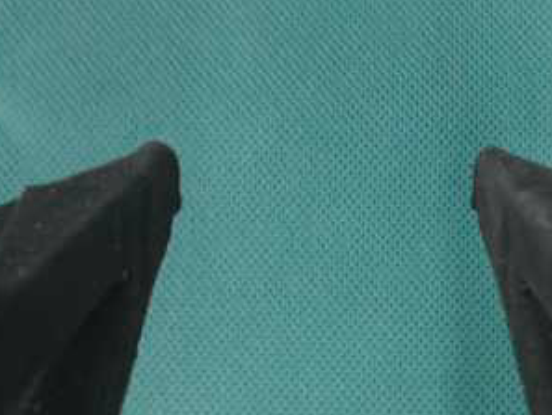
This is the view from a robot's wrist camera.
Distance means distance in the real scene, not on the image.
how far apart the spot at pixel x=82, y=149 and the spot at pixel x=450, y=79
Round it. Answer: 7 cm
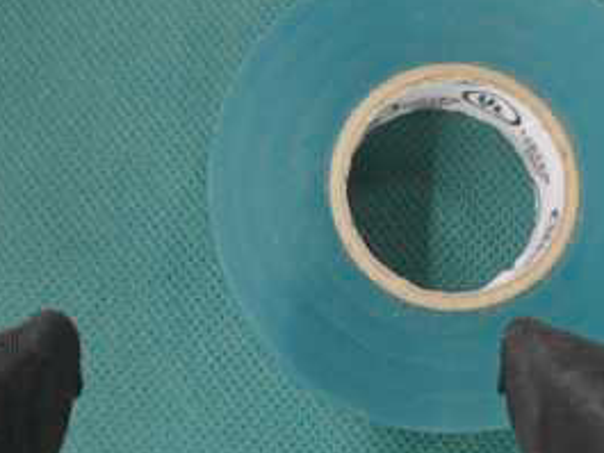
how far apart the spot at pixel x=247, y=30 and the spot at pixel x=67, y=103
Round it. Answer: 3 cm
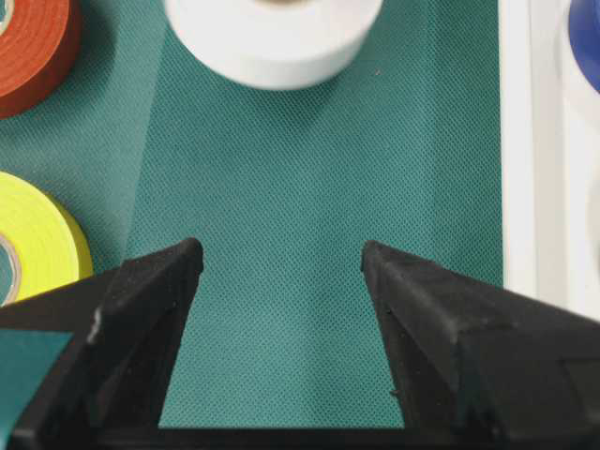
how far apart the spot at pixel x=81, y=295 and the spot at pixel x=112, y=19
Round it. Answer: 17 cm
